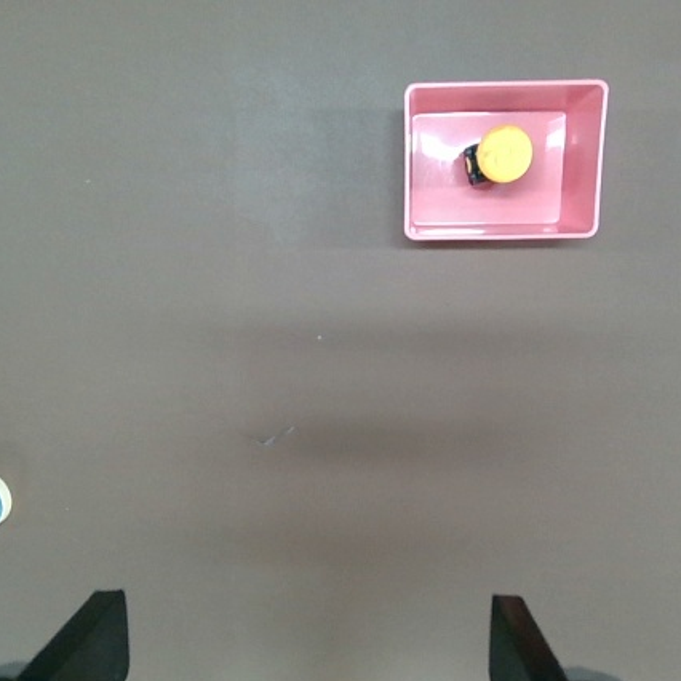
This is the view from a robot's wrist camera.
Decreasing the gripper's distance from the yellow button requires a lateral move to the right.
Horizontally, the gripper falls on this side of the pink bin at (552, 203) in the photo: left
